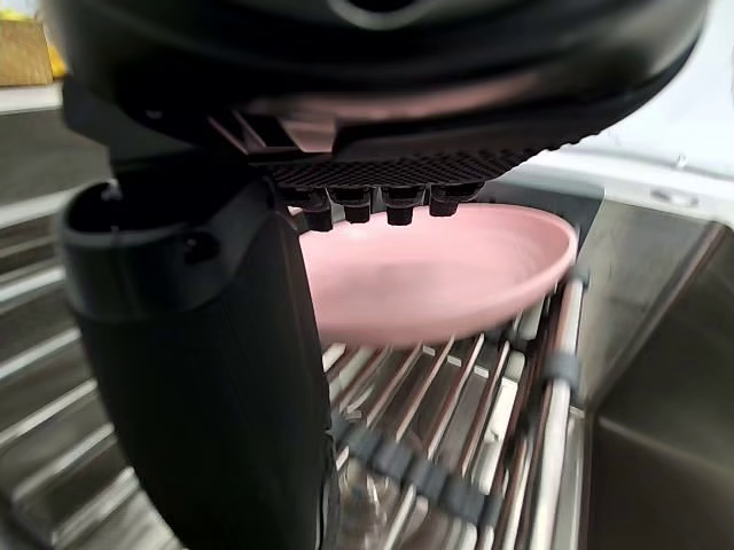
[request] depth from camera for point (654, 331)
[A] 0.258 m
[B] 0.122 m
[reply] [A]
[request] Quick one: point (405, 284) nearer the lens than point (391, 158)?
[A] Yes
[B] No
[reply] [B]
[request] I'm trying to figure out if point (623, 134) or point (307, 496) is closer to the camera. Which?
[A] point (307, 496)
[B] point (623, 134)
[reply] [A]
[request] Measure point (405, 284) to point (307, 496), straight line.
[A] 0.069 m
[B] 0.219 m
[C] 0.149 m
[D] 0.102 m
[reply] [C]
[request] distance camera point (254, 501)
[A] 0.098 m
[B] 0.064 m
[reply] [B]
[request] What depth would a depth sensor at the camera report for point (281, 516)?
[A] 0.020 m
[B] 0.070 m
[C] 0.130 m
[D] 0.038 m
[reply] [B]
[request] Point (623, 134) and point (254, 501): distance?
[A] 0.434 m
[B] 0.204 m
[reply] [A]
